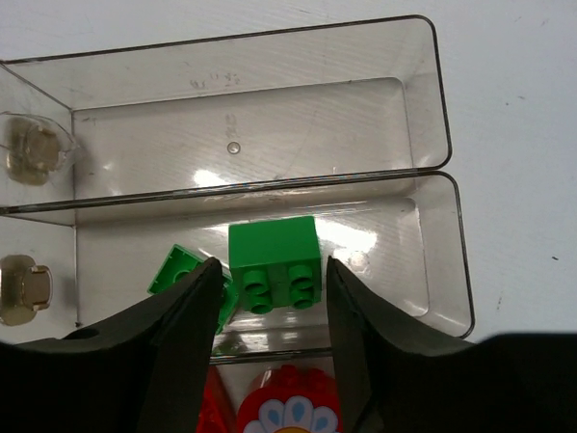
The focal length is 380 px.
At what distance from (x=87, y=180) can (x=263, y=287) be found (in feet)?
0.545

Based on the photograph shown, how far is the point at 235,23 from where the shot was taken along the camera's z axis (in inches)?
10.06

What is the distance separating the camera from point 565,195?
23.1 centimetres

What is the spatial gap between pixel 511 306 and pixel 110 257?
252 mm

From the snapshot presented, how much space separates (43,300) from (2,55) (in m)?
0.178

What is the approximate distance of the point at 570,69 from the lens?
24.0cm

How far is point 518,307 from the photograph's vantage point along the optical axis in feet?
0.735

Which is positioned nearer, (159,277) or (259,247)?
(259,247)

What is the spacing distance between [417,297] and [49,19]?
1.016 feet

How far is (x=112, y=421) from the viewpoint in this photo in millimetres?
62

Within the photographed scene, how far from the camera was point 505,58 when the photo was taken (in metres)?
0.243

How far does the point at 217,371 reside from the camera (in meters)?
0.228

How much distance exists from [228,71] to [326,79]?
0.062 meters

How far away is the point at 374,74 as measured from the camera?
240 mm

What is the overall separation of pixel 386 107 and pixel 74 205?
0.189 m

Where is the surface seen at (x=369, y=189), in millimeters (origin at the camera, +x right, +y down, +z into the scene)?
(48, -16, 224)

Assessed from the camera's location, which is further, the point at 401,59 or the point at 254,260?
the point at 401,59

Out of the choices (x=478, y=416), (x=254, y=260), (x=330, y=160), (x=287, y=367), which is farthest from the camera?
(x=330, y=160)

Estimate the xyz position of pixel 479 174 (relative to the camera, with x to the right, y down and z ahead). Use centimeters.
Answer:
(11.9, -2.6, 23.5)

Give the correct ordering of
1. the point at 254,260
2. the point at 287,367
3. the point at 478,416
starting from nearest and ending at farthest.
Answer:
the point at 478,416, the point at 254,260, the point at 287,367

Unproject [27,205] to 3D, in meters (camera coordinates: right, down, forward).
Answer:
(-0.129, -0.005, 0.185)

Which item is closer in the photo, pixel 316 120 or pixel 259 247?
pixel 259 247

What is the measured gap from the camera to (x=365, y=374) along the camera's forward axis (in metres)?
0.073
